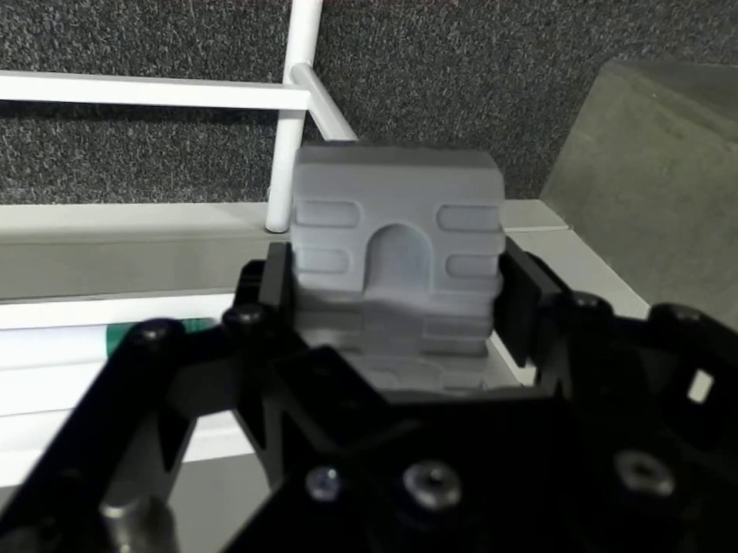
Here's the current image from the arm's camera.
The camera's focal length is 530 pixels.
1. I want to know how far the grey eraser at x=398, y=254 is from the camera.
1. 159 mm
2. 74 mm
1
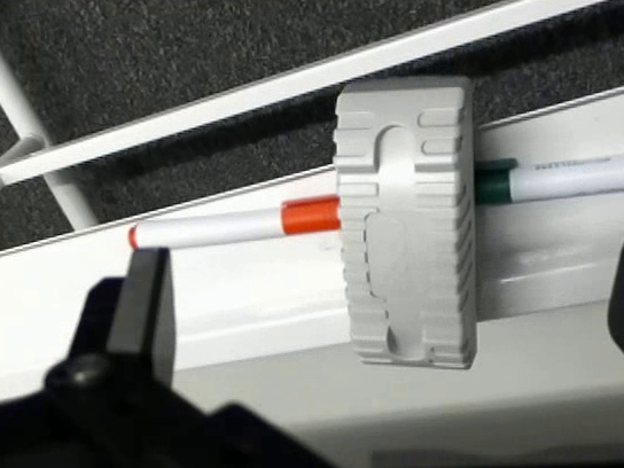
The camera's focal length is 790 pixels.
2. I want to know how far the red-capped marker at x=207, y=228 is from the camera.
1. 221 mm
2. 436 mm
2
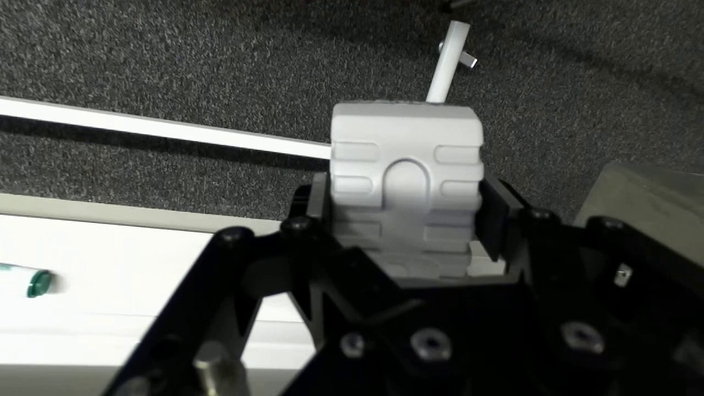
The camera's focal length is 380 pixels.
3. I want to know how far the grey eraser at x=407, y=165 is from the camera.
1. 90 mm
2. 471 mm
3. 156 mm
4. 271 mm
3
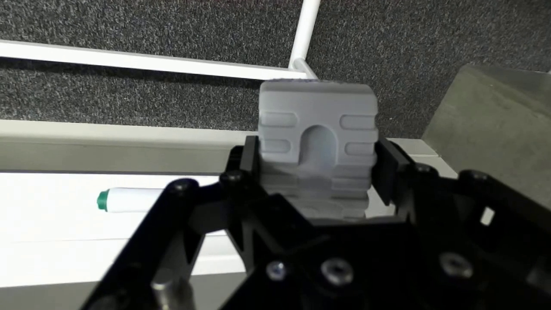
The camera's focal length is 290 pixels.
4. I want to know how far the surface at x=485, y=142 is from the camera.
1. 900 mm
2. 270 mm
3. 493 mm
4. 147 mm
1
